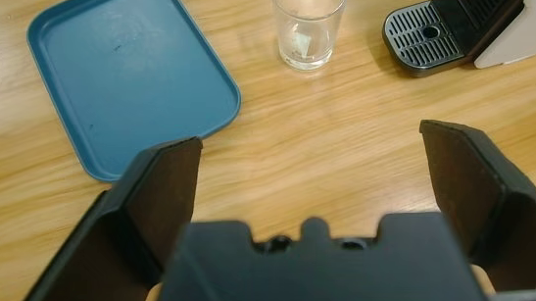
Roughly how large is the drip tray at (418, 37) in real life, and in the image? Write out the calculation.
Actual size ~ 8.6 cm
Opposite edges: (401, 9), (437, 71)
Apparent size = sqrt((437 - 401)**2 + (71 - 9)**2) = 72 px
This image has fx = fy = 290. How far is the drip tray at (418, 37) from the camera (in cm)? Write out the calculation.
Depth = focal length * actual size / apparent size = 290 * 8.6 / 72 = 34.6 cm
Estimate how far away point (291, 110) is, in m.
0.325
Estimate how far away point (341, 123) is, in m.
0.324
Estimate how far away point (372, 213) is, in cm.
29.7
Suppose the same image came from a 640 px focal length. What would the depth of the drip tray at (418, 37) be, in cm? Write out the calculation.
Depth = focal length * actual size / apparent size = 640 * 8.6 / 72 = 76.4 cm
